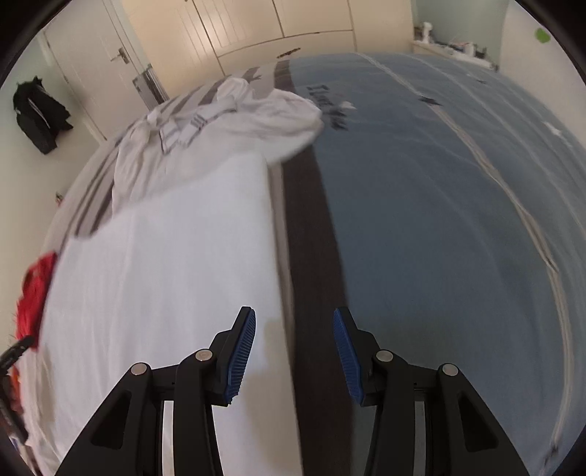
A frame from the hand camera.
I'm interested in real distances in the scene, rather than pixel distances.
The point at [384, 129] and the point at [170, 391] sit about 325 millimetres from each other.
The camera sees the blue cover located at [421, 204] at a depth of 179 millimetres.
The difference in camera distance, the point at [342, 136] minus the point at [170, 391], is 192 millimetres.
Of the point at [383, 269] and the point at [239, 342], the one farther from the camera is the point at [383, 269].
From the blue cover located at [421, 204] to the point at [449, 293] it is 86 millimetres.
Of the point at [449, 293] and the point at [299, 171], the lower depth value goes to the point at [449, 293].
In camera coordinates, the point at [384, 129] has a depth of 246 millimetres.
A string stretched from the point at [383, 269] to the point at [299, 171] would measure 139 millimetres.
